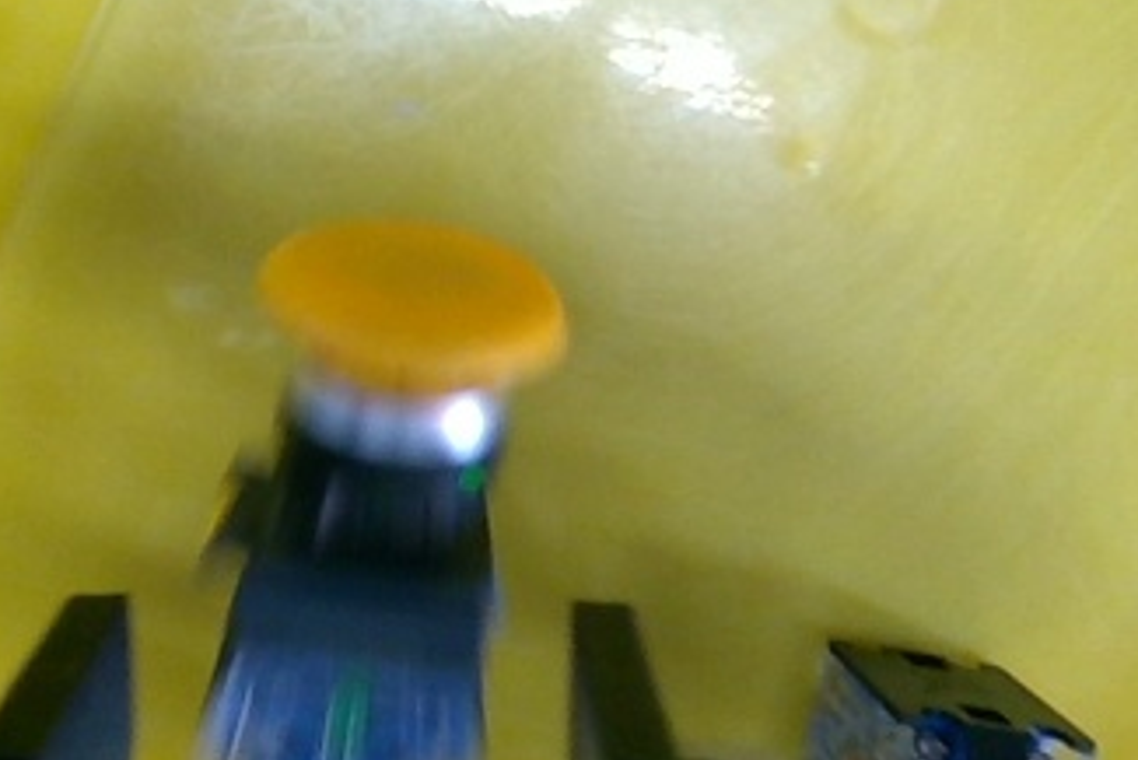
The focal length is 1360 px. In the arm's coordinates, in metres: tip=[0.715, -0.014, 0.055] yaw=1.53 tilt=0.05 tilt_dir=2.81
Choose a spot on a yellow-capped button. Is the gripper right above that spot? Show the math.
Yellow-capped button: at (369, 548)
Spot straight below the gripper: (359, 656)
Offset right in the picture ≈ 0.001 m
Offset up in the picture ≈ 0.013 m
Picture right, in the arm's axes = (cos(yaw), sin(yaw)) = (cos(1.53), sin(1.53)) = (0.041, 0.999)
Picture up, in the arm's axes = (-sin(yaw), cos(yaw)) = (-0.999, 0.041)
Move = offset right · picture right + offset up · picture up = 0.001 · (0.041, 0.999) + 0.013 · (-0.999, 0.041) = (-0.013, 0.002) m
Goal = tip + move = (0.715, -0.014) + (-0.013, 0.002) = (0.702, -0.012) m
Length of the move = √((-0.013)² + 0.002²) = 0.013 m
Lined up (within 0.02 m)? 0.013 < 0.02, so yes
